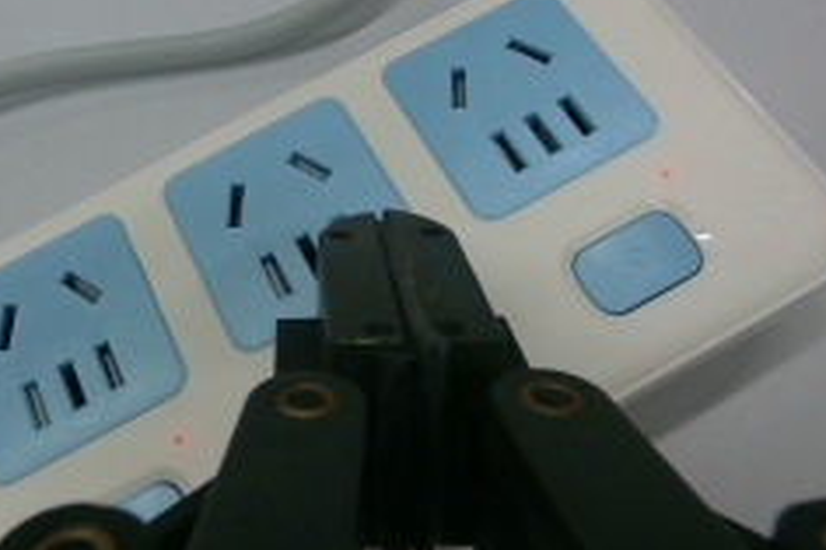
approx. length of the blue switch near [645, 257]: 18 mm
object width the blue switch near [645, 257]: 11 mm
